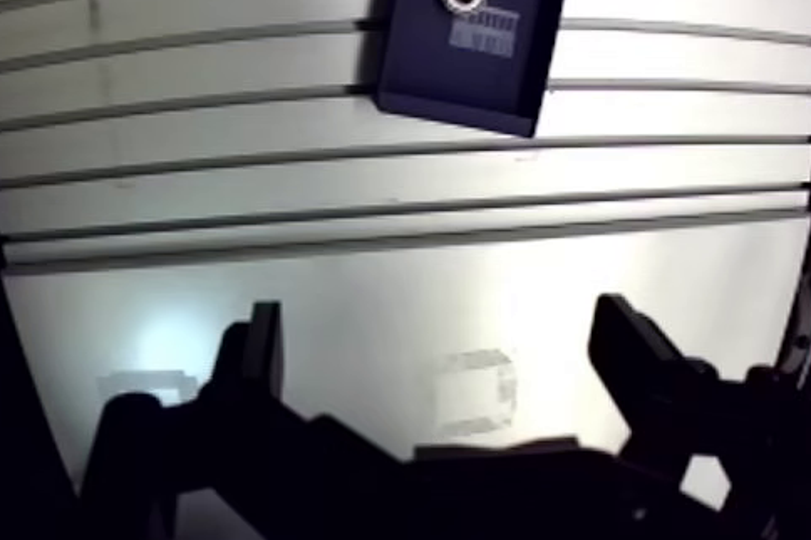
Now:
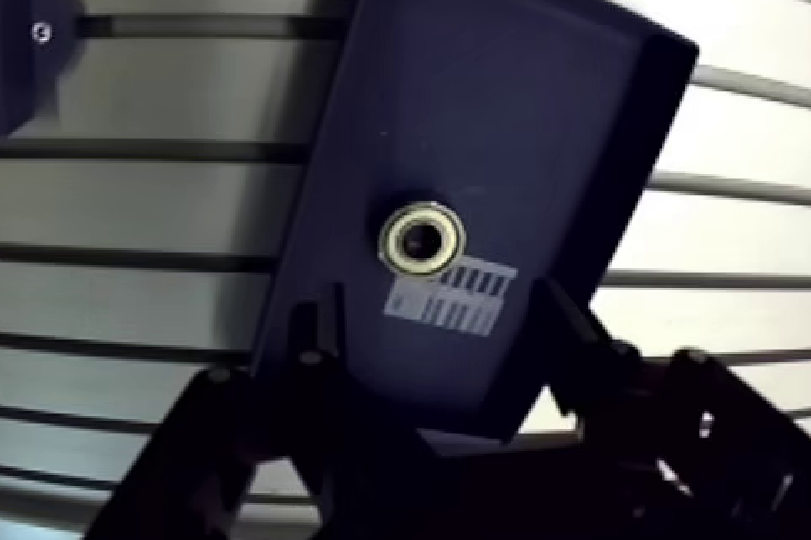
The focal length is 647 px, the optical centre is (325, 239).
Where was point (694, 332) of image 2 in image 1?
[641, 61]
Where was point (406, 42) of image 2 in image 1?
out of view
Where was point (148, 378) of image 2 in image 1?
[311, 112]
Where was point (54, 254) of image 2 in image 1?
[253, 33]
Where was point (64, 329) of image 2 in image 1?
[258, 83]
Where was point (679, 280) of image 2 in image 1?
[620, 27]
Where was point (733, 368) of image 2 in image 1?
[678, 92]
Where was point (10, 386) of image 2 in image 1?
[213, 138]
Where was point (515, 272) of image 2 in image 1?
[518, 15]
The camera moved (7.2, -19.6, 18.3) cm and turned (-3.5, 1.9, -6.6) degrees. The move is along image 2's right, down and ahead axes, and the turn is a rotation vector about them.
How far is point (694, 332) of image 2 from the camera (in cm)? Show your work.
Match in image 1: (641, 61)
Lens distortion: too large to triangulate
Estimated depth ~ 29.4 cm
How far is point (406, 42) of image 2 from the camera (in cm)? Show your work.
Match in image 1: out of view, so can't triangulate
Estimated depth ~ 22.6 cm
